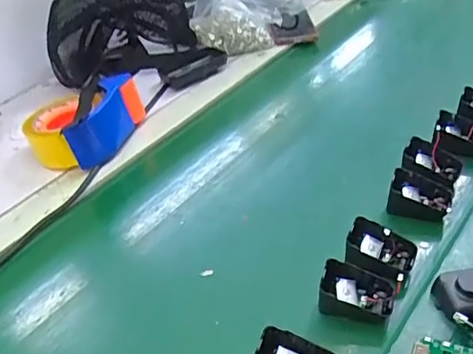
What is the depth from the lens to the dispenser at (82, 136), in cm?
69.5
